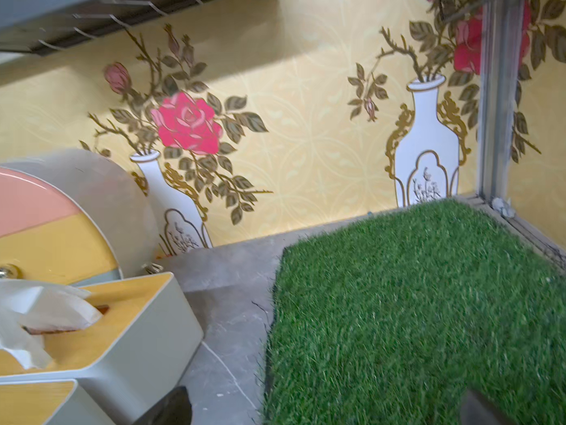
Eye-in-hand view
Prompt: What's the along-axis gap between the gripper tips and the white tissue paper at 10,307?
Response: Close to 119 mm.

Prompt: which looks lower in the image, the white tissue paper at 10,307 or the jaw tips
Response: The jaw tips are lower in the image.

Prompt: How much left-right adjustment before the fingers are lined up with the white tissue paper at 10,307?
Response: Roughly 264 mm to the left.

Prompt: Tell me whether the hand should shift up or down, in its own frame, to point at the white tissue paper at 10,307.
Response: Shift down.

